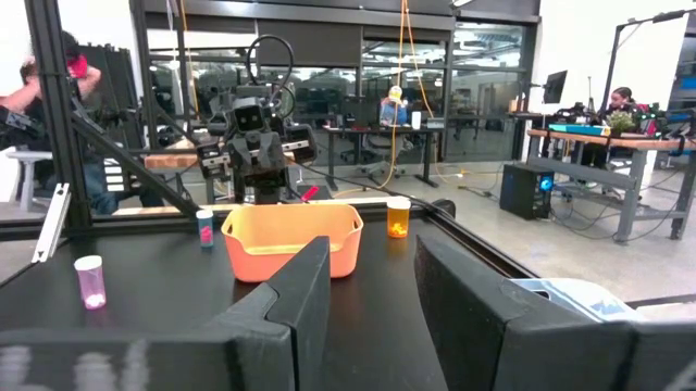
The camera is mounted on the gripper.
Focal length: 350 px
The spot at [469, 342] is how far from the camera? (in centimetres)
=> I'd estimate 7.0 centimetres.
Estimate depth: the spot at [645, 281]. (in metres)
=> Maybe 2.144 metres.
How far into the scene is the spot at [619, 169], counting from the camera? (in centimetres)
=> About 309.1 centimetres from the camera.
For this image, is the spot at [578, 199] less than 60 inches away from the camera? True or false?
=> false
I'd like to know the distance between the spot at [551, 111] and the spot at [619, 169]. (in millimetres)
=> My estimate is 978 millimetres.
